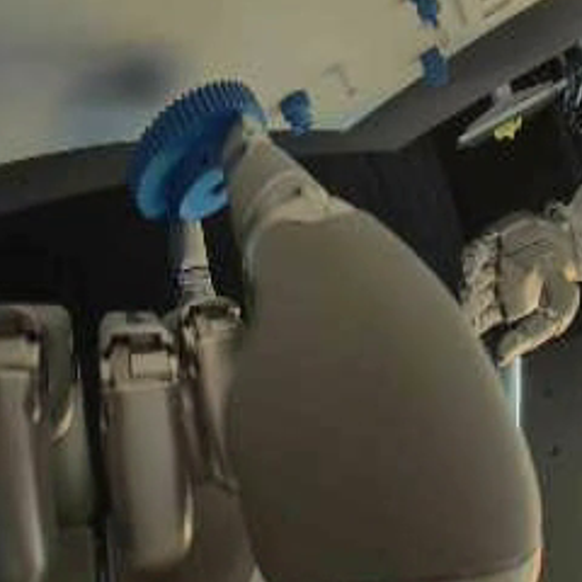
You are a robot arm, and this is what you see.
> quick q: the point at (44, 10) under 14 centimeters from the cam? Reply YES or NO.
YES
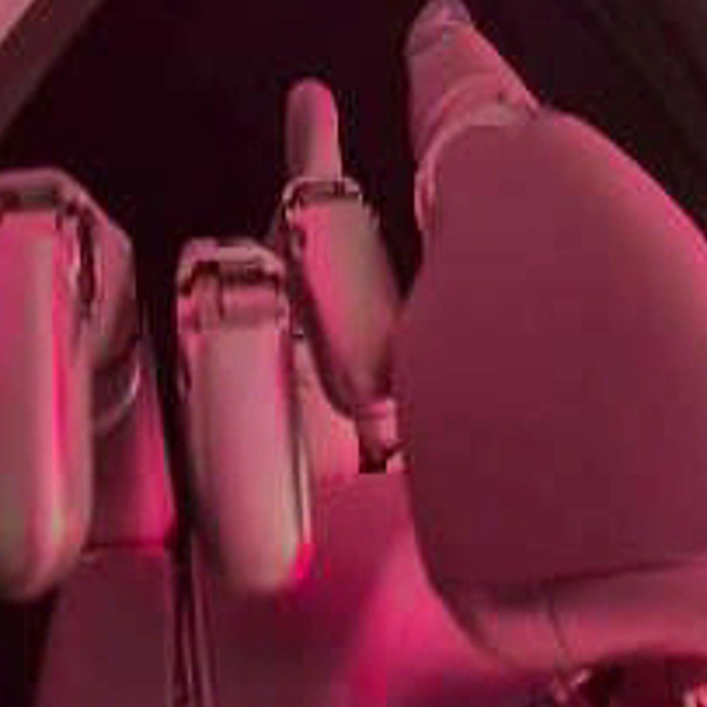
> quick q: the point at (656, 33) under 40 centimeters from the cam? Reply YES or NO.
NO
